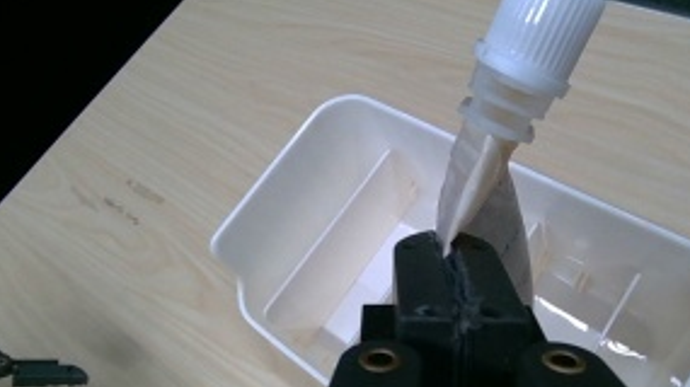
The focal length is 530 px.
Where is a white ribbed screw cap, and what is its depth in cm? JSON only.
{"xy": [548, 10], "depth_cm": 8.4}
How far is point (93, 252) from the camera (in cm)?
43.7
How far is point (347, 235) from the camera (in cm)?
32.2
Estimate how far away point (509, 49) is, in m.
0.09
